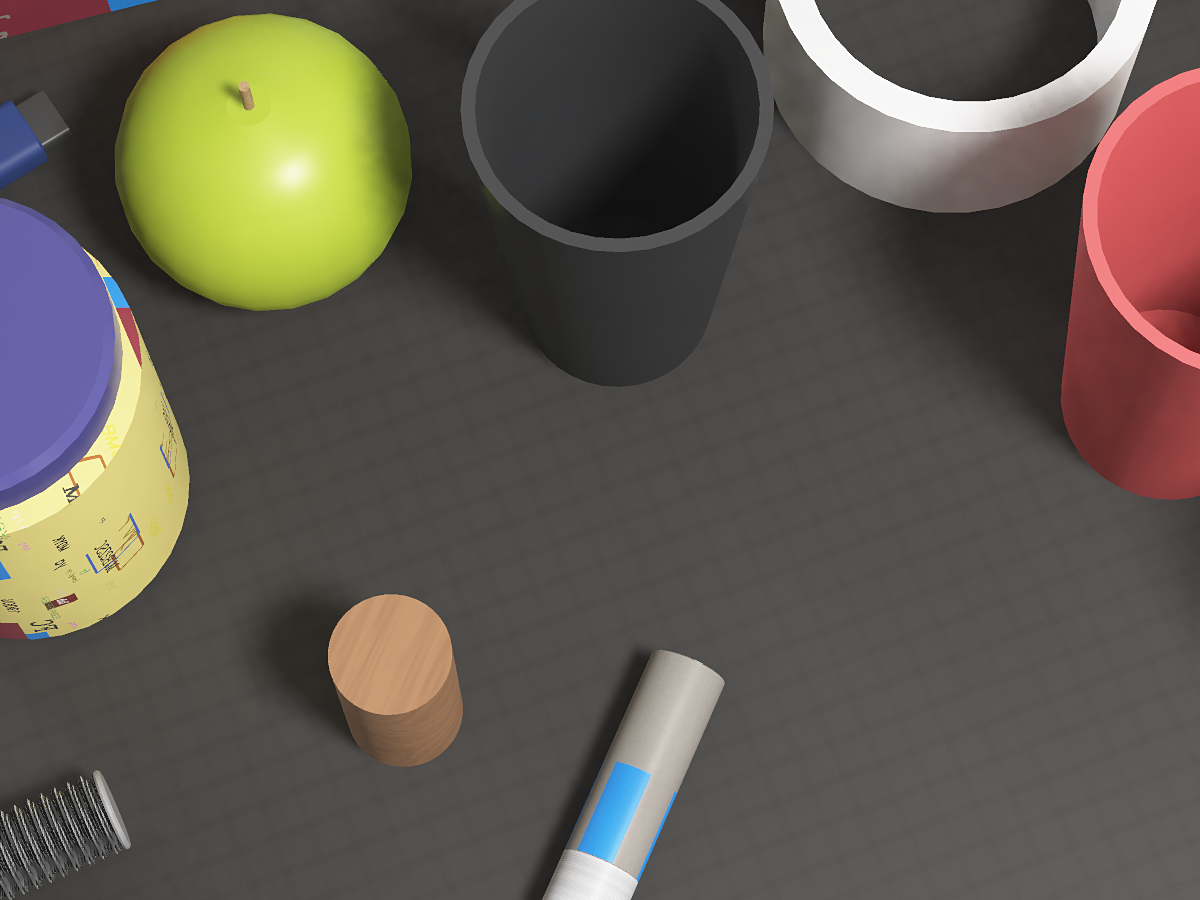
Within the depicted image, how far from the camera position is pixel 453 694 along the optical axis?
70.5 cm

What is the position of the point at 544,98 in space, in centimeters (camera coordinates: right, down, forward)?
(-1.2, -7.9, 70.7)

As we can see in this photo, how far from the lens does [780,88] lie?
0.773 meters

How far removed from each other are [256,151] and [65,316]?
0.254 feet

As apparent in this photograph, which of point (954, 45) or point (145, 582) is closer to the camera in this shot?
point (145, 582)

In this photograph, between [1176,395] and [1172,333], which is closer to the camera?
[1176,395]

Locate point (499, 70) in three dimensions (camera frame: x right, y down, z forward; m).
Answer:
(-0.022, -0.081, 0.678)

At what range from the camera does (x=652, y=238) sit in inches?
25.72

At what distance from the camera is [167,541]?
73.5cm

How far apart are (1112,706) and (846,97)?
0.507 ft

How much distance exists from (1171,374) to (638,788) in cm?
15.4

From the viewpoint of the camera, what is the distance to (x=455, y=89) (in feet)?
2.578

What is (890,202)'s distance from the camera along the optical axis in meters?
0.775

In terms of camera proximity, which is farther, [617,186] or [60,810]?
[617,186]

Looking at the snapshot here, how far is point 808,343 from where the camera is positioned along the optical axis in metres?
0.764

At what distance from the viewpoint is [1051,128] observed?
2.418 feet

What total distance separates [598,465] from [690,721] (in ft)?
0.235

